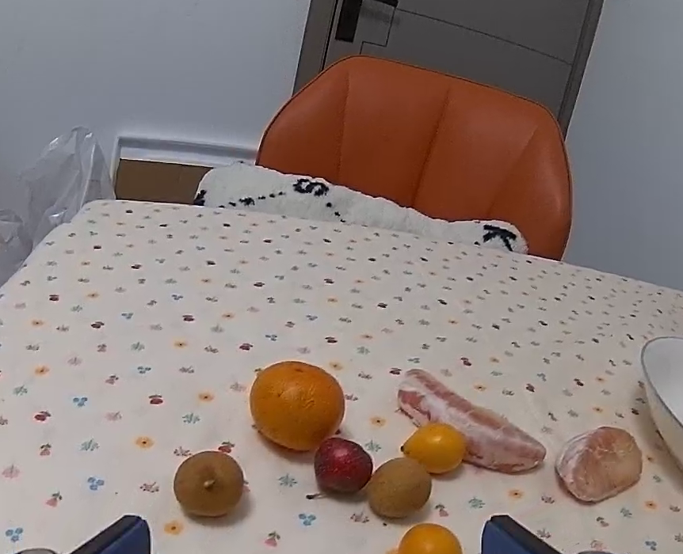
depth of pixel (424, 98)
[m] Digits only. 0.909
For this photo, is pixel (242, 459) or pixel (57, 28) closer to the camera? pixel (242, 459)
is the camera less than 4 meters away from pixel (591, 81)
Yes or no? yes
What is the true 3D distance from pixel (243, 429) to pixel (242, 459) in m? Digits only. 0.021
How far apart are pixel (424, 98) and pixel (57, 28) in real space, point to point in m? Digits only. 1.168
